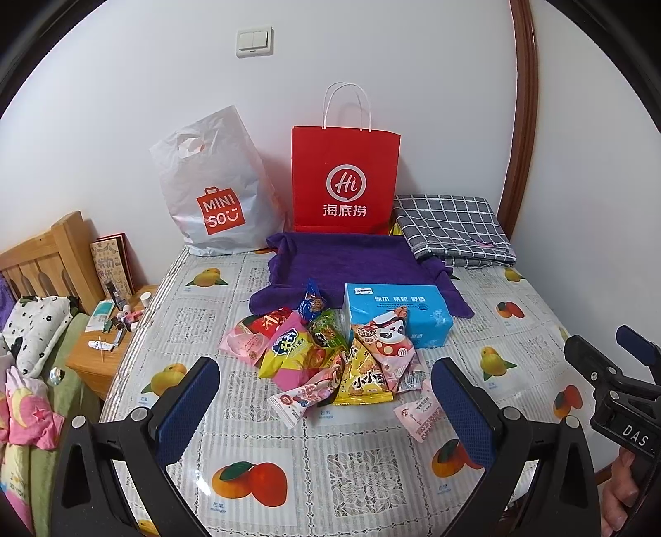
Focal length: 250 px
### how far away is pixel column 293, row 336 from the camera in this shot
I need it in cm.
29.3cm

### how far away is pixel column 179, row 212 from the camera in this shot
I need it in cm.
47.8cm

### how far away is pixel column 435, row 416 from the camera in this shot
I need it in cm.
25.3cm

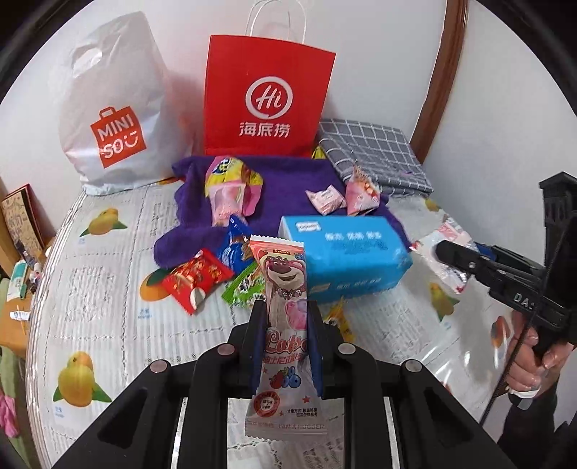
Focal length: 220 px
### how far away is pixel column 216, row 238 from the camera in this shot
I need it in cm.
25.1cm

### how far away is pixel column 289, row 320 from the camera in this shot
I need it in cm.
10.7cm

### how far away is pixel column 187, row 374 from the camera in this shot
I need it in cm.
6.8cm

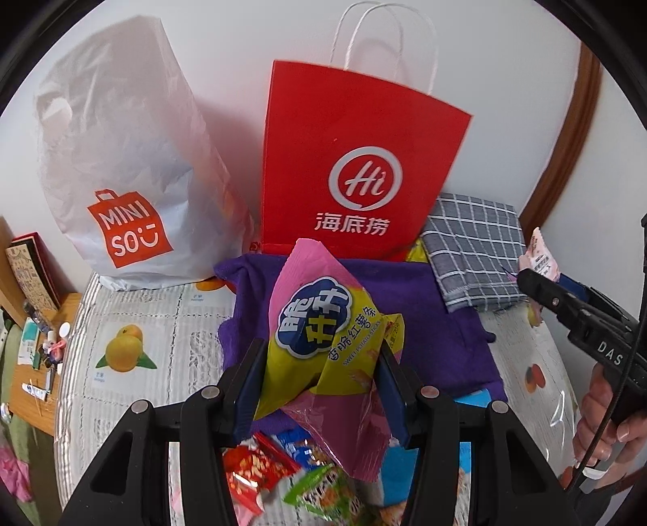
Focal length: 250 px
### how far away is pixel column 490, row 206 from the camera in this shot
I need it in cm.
43.6cm

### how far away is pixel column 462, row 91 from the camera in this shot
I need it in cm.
27.7cm

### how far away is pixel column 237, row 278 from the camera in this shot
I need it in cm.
29.1cm

